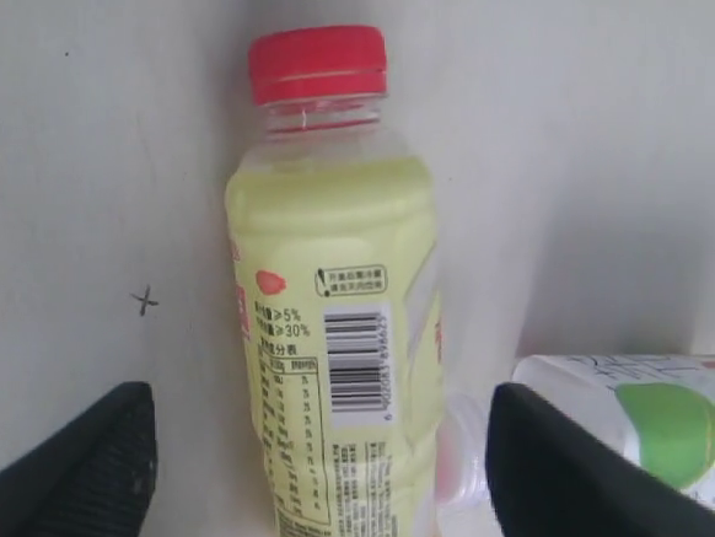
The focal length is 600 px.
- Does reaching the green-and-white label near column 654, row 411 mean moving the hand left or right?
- Looks like right.
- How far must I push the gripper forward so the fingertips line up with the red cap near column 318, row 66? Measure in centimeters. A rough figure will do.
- About 7 cm along the axis.
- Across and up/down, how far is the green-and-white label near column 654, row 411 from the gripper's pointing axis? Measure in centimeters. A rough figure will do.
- It's 12 cm to the right and 6 cm down.
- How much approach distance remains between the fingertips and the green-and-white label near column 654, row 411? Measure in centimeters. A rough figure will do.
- Looks like 9 cm.
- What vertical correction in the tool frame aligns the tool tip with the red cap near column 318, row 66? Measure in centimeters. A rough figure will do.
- The gripper's vertical error to the red cap near column 318, row 66, expressed in its own frame, is 6 cm up.
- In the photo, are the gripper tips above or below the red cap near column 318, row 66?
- The gripper tips appear below the red cap near column 318, row 66 in the photo.
